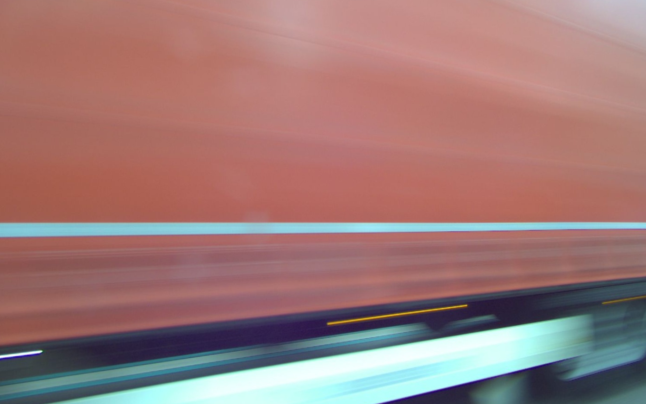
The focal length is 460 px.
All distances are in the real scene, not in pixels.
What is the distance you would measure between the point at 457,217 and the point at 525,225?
24.7 inches

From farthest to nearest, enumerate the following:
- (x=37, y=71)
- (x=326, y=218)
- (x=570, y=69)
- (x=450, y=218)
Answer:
(x=570, y=69)
(x=450, y=218)
(x=326, y=218)
(x=37, y=71)

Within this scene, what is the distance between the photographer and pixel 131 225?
6.12ft

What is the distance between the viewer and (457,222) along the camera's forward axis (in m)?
2.84

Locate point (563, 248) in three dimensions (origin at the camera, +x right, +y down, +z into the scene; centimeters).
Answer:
(179, 33, 338)

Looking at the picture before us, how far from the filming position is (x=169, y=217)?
195cm

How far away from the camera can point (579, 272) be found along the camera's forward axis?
3.45 m

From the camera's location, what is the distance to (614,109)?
377 centimetres

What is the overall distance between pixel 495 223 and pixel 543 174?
0.65 metres

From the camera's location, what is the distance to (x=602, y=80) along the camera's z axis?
3730 mm

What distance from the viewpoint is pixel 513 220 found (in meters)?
3.12

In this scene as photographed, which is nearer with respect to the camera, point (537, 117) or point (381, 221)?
point (381, 221)

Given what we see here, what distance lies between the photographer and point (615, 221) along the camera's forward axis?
372 centimetres

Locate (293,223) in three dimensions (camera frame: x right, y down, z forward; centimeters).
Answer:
(-14, 10, 223)

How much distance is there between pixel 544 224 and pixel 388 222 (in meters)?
1.43

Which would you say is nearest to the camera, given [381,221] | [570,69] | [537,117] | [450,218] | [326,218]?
[326,218]

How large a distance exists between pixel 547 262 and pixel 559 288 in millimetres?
442

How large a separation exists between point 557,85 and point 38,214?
11.1 feet

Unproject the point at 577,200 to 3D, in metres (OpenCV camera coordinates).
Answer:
(1.96, -0.01, 3.50)

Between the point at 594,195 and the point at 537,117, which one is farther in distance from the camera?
the point at 594,195

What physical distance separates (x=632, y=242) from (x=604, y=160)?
30.8 inches

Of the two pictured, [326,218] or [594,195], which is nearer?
[326,218]

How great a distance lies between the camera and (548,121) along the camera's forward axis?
335 centimetres
